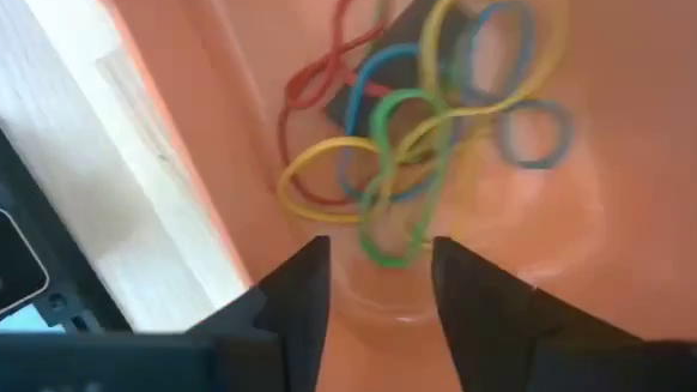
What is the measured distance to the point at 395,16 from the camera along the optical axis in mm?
141

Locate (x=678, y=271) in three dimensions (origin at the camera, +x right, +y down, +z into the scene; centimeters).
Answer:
(13.0, 3.0, 15.4)

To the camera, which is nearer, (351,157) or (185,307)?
(351,157)

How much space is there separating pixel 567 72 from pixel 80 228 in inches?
8.70

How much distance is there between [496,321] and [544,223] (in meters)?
0.097

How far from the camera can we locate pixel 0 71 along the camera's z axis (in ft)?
0.540

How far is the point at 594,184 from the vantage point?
15.2 centimetres

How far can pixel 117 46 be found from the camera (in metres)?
0.157

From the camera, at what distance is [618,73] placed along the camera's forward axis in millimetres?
145

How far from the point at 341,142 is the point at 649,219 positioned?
0.124 meters

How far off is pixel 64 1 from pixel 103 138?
5.7cm

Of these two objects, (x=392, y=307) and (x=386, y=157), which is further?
(x=392, y=307)

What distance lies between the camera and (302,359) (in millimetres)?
66

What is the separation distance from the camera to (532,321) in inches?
2.44

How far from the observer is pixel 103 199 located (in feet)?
0.578

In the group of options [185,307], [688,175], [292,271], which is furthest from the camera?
[185,307]

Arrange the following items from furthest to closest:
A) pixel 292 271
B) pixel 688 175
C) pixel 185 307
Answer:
pixel 185 307, pixel 688 175, pixel 292 271

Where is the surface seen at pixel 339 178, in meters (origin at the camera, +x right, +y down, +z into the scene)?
(-0.004, -0.007, 0.157)

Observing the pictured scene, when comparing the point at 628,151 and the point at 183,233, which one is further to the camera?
the point at 183,233

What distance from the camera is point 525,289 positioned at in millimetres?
73

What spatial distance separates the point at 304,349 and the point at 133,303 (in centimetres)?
15.8

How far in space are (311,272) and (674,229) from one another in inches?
6.05

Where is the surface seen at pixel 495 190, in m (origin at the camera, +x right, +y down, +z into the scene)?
(0.057, -0.002, 0.152)
